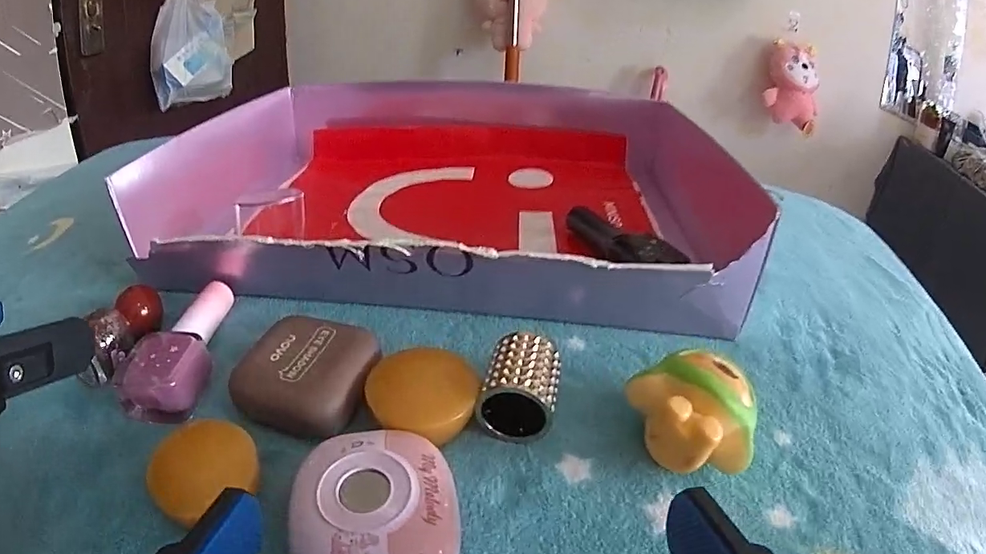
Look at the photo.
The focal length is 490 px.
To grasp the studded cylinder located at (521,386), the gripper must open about 2.3 cm.
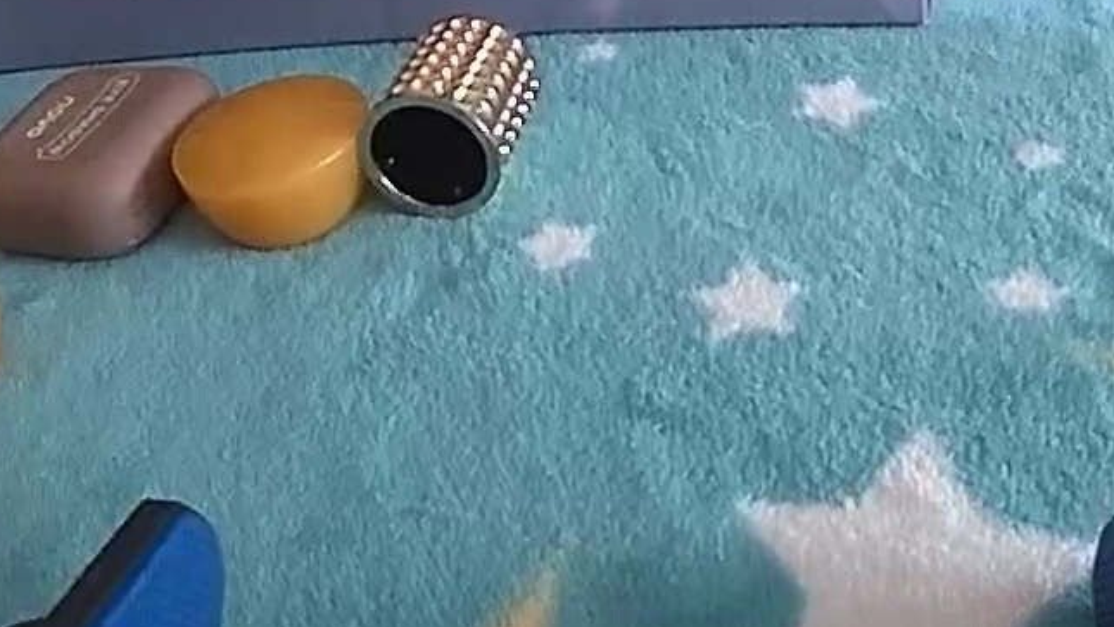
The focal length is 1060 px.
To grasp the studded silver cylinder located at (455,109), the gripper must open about 2.3 cm.
